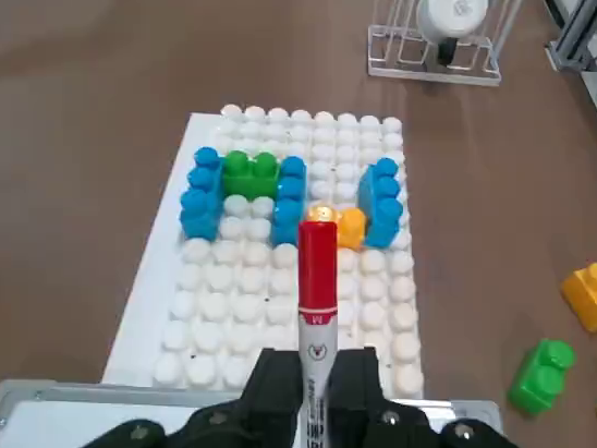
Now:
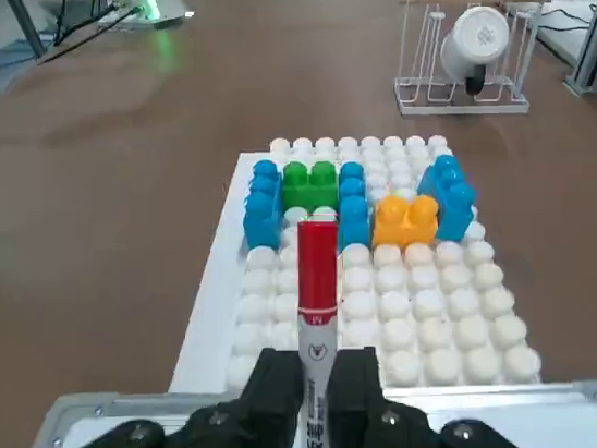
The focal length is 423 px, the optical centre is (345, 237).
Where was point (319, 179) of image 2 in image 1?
[260, 171]
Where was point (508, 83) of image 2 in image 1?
[486, 45]
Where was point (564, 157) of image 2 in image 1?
[518, 148]
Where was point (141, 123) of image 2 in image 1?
[90, 58]
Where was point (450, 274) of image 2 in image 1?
[367, 285]
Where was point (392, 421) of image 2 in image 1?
on the gripper
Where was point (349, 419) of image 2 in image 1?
on the gripper
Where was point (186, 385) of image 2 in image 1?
[120, 371]
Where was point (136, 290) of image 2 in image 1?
[79, 267]
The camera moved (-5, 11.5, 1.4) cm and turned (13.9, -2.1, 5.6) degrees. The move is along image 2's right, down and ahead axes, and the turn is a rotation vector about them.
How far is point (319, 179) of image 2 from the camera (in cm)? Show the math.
Same point in image 1: (260, 171)
Lens distortion: small
Without the rotation = (260, 171) rotated by (-13.9, 2.1, -5.6) degrees = (276, 282)
Disparity in y = 282 - 179 = 103 px
Pixels from centre = 282 - 237 = 45 px
Depth = (focal length * move down - pixels from centre * move ahead) / disparity = (423 * 11.5 - 45 * 1.4) / 103 = (4864.5 - 63) / 103 = 4801.5 / 103 = 46.6 cm
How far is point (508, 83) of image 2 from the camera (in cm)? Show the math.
Same point in image 1: (486, 45)
Lens distortion: small
Without the rotation = (486, 45) rotated by (-13.9, 2.1, -5.6) degrees = (478, 145)
Disparity in y = 145 - 83 = 62 px
Pixels from centre = 145 - 237 = -92 px
Depth = (focal length * move down - pixels from centre * move ahead) / disparity = (423 * 11.5 - (-92) * 1.4) / 62 = (4864.5 - (-128.8)) / 62 = 4993.3 / 62 = 80.5 cm
